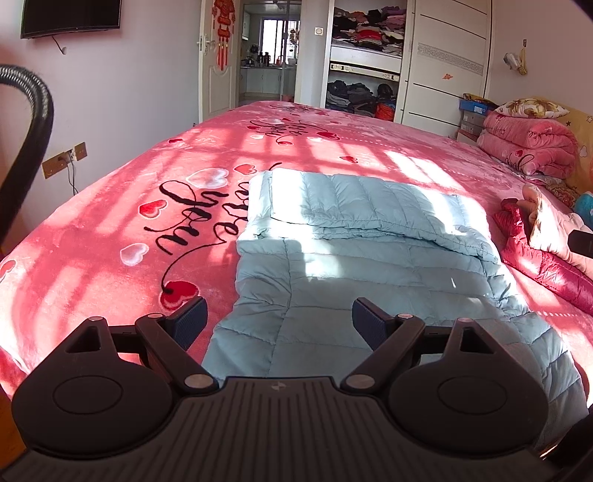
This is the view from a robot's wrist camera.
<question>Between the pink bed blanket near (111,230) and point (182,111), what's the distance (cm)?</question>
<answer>208.4 cm</answer>
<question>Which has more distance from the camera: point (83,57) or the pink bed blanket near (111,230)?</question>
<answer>point (83,57)</answer>
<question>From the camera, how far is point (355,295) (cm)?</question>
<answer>25.1 cm</answer>
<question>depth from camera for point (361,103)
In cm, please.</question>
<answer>230.7 cm</answer>
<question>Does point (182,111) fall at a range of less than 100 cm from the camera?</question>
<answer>no</answer>
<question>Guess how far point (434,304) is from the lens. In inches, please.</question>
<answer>9.7 in</answer>
